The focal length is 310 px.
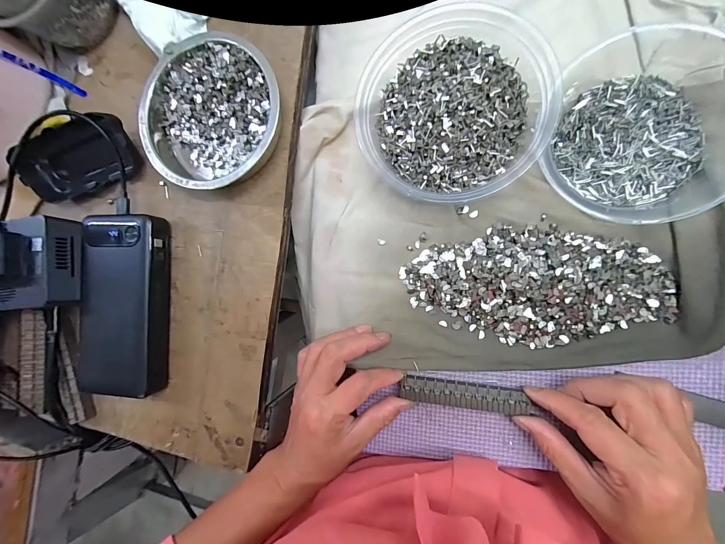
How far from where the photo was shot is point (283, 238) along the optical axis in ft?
0.87

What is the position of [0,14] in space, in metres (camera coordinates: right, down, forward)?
(-0.292, -0.207, 0.250)

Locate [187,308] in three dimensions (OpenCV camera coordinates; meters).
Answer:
(-0.156, 0.032, 0.277)

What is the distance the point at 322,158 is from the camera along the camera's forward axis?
0.29 metres

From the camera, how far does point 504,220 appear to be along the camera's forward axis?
248mm

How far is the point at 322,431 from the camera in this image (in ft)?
0.72

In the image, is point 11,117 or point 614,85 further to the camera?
point 11,117

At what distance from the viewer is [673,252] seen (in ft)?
0.72

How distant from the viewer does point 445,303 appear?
25.4 cm

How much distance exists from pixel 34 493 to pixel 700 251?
692 millimetres

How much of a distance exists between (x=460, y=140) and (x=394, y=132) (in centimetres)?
4.9

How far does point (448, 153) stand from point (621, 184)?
124mm

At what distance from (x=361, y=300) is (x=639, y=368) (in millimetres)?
216

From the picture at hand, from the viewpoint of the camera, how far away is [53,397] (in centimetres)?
28.3

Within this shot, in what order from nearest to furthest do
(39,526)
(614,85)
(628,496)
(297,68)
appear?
(628,496) < (614,85) < (297,68) < (39,526)

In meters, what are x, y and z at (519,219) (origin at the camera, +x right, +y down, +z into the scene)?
(0.124, -0.041, 0.246)

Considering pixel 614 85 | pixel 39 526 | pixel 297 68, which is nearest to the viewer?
pixel 614 85

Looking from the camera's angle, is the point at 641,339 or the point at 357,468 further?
the point at 357,468

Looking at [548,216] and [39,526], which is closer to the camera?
[548,216]

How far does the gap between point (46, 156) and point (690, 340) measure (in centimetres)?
54.3

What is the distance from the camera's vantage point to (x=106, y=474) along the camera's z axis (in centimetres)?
46.1

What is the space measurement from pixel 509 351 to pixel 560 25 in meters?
0.27

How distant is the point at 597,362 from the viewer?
234 mm
